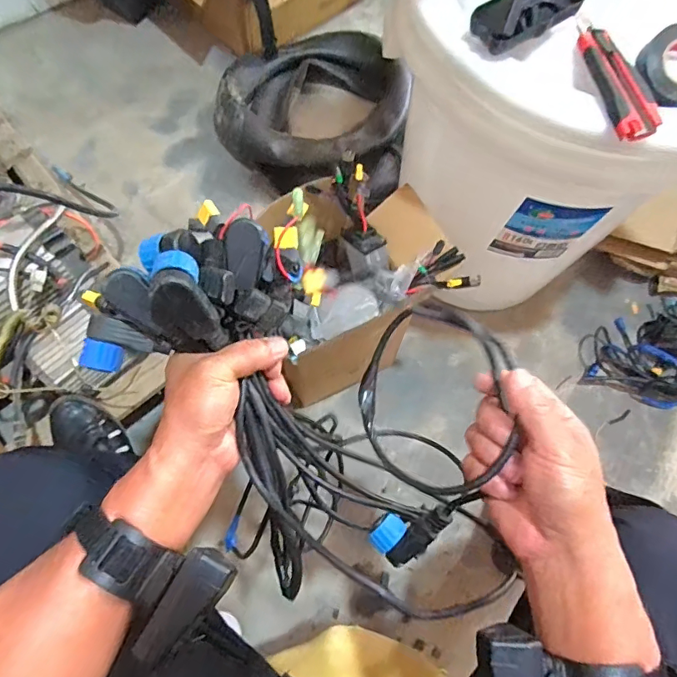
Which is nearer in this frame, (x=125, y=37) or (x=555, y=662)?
(x=555, y=662)

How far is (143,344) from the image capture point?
0.358 metres

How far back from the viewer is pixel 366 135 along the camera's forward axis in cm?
100.9

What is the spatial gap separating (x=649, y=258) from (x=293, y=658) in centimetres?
91.7

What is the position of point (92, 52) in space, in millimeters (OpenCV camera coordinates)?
(-589, -685, 1147)

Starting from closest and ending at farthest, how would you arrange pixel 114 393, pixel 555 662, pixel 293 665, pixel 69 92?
1. pixel 555 662
2. pixel 293 665
3. pixel 114 393
4. pixel 69 92

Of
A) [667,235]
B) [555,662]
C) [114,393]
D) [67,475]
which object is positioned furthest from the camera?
[667,235]

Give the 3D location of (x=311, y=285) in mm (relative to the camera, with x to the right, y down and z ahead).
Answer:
(-21, -41, 368)

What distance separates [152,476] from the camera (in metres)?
0.321

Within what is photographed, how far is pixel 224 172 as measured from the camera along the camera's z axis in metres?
1.060

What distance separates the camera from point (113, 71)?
114.2 cm

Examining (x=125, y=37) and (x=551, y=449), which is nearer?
(x=551, y=449)

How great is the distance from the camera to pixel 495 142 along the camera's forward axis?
61.7 centimetres

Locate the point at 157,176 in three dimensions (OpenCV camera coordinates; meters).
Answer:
(-0.398, -0.358, 1.054)

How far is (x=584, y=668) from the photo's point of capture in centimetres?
26.9

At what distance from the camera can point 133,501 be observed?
0.314 meters

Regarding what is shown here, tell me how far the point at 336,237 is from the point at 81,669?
22.75 inches

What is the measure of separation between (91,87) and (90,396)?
30.69 inches

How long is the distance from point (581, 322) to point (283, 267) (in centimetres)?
79.7

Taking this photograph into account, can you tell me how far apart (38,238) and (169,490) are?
56.4 centimetres

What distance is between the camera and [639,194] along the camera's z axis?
0.578 meters

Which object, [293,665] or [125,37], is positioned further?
[125,37]

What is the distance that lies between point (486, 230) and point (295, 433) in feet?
1.707
